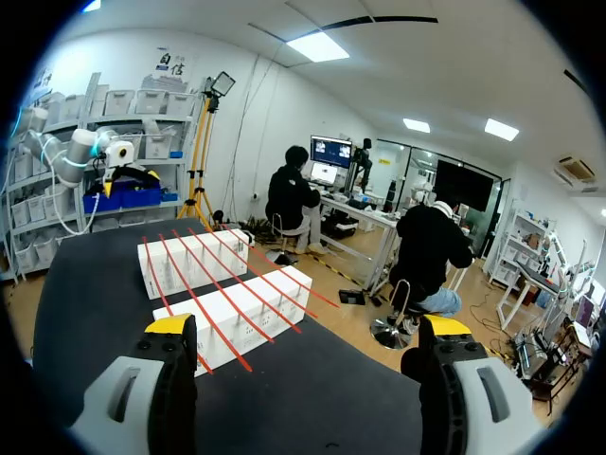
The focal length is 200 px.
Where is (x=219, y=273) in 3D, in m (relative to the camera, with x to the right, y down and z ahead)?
(-0.221, 0.102, 0.452)

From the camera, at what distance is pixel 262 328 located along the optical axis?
30.4 centimetres

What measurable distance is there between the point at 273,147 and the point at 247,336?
3087 mm

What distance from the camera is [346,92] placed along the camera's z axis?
3.106 meters

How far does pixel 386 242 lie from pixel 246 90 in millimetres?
2612

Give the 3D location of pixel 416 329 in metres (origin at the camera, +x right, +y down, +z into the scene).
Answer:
(0.880, 0.794, 1.319)

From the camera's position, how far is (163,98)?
44.84 inches

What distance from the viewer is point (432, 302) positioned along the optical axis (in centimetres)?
107.5

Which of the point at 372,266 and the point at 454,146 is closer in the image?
the point at 372,266

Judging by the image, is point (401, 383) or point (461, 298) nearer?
point (401, 383)

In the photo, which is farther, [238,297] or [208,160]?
[208,160]

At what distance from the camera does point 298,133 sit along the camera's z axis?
10.510 feet

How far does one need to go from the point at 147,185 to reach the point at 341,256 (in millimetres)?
2439

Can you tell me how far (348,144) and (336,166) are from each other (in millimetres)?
347

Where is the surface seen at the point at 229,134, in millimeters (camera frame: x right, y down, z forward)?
(-1050, -1303, 2284)

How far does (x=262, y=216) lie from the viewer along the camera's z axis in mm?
3293

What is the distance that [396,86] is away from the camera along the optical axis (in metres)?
2.244

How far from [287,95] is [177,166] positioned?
204.0cm

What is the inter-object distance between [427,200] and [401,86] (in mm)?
1803

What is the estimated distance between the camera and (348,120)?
4.141 metres

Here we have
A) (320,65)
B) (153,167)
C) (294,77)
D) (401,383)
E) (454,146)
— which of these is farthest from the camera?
(454,146)

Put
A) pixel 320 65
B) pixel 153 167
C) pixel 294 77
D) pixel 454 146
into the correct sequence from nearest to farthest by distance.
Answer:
pixel 153 167 → pixel 320 65 → pixel 294 77 → pixel 454 146

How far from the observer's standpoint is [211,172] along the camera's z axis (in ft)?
7.575
